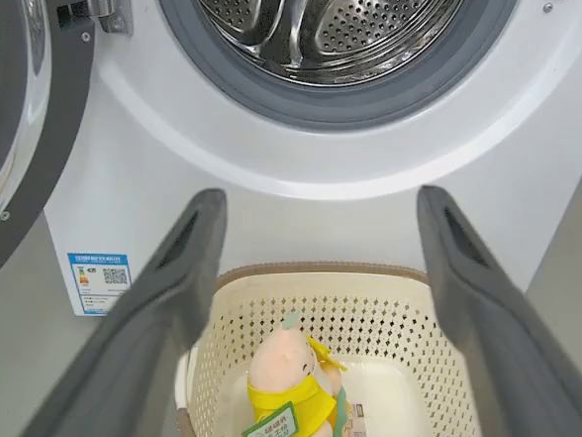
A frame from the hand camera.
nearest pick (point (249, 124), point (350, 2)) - Point (249, 124)
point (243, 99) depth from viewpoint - 19.2 inches
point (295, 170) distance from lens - 21.1 inches
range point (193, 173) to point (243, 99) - 3.8 inches
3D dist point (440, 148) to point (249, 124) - 8.2 inches
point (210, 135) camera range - 20.0 inches
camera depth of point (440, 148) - 20.3 inches
